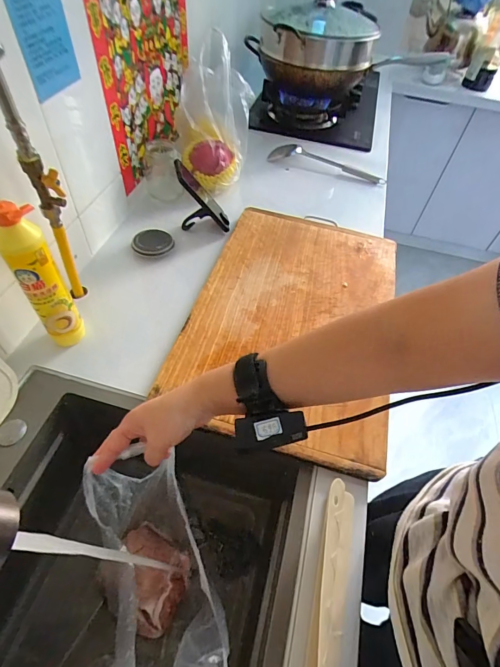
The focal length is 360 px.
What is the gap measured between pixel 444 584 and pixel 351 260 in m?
0.58

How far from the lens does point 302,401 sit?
367mm

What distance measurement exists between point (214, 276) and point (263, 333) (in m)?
0.16

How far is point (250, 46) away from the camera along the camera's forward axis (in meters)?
1.07

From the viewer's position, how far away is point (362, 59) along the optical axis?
3.360 feet

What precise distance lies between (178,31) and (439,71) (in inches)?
46.06

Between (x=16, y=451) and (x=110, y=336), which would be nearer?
(x=16, y=451)

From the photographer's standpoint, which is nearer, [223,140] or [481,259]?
[223,140]

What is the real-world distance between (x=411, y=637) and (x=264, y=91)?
4.295 feet

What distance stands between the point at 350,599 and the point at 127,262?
2.054ft

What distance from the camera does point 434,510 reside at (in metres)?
0.35

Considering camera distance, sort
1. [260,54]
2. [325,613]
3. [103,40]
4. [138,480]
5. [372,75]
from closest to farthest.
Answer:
1. [325,613]
2. [138,480]
3. [103,40]
4. [260,54]
5. [372,75]

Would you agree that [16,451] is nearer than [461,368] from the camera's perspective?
No

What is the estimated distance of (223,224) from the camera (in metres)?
0.77

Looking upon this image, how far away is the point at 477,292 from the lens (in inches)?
10.21

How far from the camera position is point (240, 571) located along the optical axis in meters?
0.57

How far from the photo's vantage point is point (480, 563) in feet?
0.78

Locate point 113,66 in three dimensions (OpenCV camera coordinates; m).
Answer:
(-0.238, -0.464, 0.629)

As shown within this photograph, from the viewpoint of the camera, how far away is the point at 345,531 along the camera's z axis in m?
0.44

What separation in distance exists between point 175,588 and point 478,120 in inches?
78.88

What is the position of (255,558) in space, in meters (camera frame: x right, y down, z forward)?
(0.009, 0.366, 0.589)

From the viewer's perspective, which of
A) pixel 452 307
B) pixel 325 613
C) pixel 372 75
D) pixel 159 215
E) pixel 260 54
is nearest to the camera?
pixel 452 307

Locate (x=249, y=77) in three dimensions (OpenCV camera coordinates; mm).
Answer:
(-2, -831, 1173)
